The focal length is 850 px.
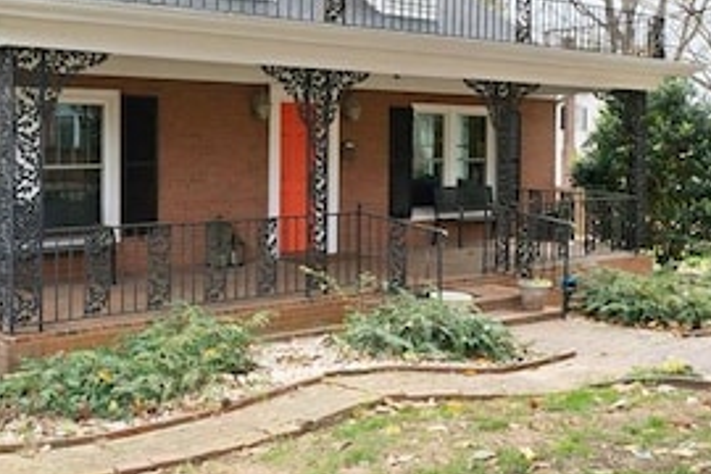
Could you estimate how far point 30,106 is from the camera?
297 inches

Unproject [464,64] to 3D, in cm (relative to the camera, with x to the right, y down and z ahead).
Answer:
(138, -224, 1088)

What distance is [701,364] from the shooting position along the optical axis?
26.5 feet

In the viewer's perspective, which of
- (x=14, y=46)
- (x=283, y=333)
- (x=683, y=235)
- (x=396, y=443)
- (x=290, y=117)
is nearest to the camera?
(x=396, y=443)

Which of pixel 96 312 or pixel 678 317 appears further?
pixel 678 317

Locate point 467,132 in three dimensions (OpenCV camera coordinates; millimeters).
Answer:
(1894, -1838, 14788)

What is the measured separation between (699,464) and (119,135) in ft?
24.8

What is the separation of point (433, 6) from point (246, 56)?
20.3 ft

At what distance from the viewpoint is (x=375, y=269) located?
11.3 m

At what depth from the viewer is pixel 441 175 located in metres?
14.5

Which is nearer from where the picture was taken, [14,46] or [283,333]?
[14,46]

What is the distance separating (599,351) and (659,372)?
114cm

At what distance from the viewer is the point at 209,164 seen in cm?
1129

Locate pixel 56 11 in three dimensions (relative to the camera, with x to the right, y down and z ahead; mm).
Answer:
(-2634, -1980, 7064)

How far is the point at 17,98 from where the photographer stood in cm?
738

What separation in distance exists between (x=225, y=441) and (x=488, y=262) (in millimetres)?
7127

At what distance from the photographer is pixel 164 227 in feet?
27.4

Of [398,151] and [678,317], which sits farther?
[398,151]

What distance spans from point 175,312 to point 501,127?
18.5ft

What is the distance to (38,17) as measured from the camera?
702cm

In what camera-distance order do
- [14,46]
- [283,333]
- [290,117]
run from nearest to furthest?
1. [14,46]
2. [283,333]
3. [290,117]

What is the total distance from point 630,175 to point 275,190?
6.21m

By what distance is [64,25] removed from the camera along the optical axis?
7.23 m
